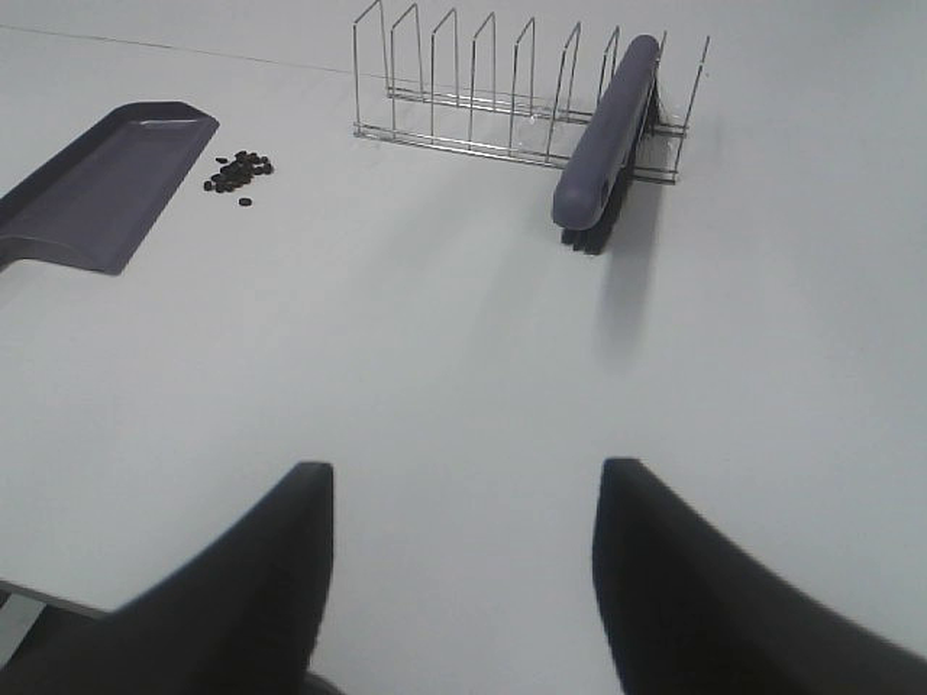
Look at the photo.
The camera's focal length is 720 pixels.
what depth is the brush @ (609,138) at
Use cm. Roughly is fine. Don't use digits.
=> forty-six centimetres
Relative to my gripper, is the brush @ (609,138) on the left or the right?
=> right
